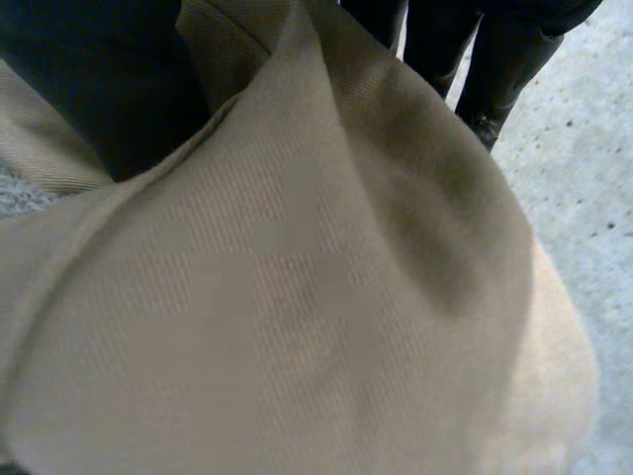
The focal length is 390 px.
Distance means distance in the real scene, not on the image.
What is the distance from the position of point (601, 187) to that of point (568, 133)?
0.254 ft

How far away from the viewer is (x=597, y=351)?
424 mm

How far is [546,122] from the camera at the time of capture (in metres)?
0.49

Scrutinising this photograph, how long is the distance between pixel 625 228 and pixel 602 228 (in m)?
0.02

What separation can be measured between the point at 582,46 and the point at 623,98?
8.7 cm

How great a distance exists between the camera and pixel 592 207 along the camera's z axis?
17.85 inches

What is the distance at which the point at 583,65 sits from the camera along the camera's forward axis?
0.49 metres

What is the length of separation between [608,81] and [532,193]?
0.17 metres

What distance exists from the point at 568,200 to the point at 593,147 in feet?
0.24

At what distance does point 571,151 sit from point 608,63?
12.4 cm

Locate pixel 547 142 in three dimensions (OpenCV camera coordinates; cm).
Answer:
(29.2, -11.5, 48.1)

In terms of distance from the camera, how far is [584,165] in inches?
18.31

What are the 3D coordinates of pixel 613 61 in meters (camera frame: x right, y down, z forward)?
(0.373, -0.214, 0.480)

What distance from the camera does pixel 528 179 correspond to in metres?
0.48

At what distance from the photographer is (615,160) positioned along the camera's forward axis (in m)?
0.46

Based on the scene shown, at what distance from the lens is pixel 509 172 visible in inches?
19.14

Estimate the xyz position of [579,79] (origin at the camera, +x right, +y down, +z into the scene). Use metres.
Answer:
(0.335, -0.195, 0.486)

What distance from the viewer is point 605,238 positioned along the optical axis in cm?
44.3
